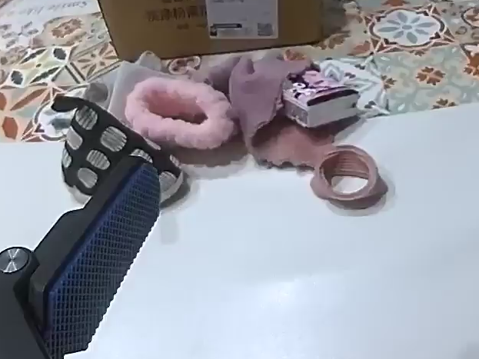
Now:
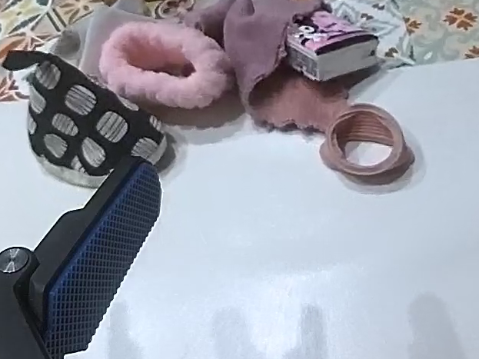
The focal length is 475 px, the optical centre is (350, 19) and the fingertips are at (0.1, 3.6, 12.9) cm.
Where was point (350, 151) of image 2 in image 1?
[336, 183]
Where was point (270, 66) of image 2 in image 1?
[269, 115]
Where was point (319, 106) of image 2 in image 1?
[310, 148]
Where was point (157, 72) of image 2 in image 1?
[174, 119]
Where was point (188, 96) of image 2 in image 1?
[202, 139]
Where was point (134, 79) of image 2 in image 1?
[155, 124]
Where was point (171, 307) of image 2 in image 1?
[181, 317]
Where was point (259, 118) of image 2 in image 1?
[260, 158]
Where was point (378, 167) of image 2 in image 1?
[356, 194]
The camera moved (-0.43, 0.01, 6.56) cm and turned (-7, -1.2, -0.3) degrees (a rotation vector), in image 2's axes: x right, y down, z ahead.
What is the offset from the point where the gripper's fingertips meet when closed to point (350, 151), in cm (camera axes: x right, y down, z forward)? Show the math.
In image 1: (336, 183)
Lens distortion: too large to triangulate
Depth ≈ 27.1 cm
Right of the camera ≈ 0.0 cm
Down from the camera ≈ 7.7 cm
Offset = (right, down, depth) - fingertips = (0.0, 7.7, 27.1) - (0.1, 3.6, 12.9) = (-0.1, 4.1, 14.2) cm
Between the fingers? no
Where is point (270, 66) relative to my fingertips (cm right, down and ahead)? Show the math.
In image 1: (269, 115)
Lens distortion: too large to triangulate
Depth ≈ 29.5 cm
Right of the camera = (x - centre x) * depth / focal length = (270 - 350) * 29.5 / 475 = -5.0 cm
Down from the camera = (y - centre y) * depth / focal length = (66 - 19) * 29.5 / 475 = 2.9 cm
Offset = (right, down, depth) - fingertips = (-5.0, 2.9, 29.5) - (0.1, 3.6, 12.9) = (-5.1, -0.7, 16.6) cm
Between the fingers? no
